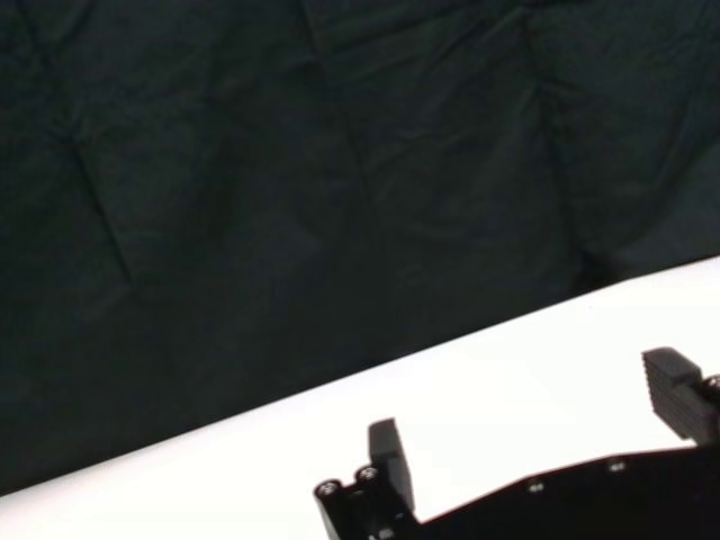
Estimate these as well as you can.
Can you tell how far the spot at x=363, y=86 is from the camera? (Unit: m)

0.527

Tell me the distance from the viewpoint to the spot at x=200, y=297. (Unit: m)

0.559

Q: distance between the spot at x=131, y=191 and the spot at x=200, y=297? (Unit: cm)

10.0

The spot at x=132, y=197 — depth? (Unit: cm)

52.4

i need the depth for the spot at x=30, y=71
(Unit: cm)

49.7

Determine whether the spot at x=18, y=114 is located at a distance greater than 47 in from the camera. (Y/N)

N.

